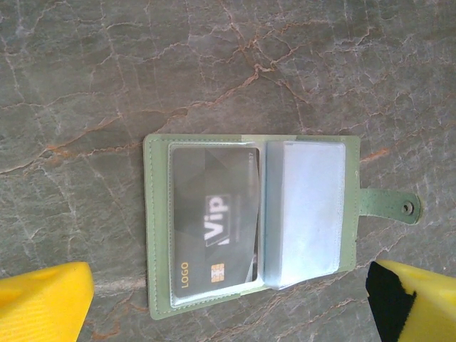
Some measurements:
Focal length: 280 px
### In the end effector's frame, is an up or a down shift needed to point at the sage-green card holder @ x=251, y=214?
Move the gripper down.

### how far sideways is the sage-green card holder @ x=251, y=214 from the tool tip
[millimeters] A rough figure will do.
Maybe 14 millimetres to the right.

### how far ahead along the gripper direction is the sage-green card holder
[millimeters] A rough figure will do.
Roughly 75 millimetres ahead of the tips.

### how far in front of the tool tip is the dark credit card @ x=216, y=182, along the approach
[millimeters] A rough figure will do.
73 millimetres from the fingertips.

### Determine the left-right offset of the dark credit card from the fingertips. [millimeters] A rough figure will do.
About 7 millimetres to the left.

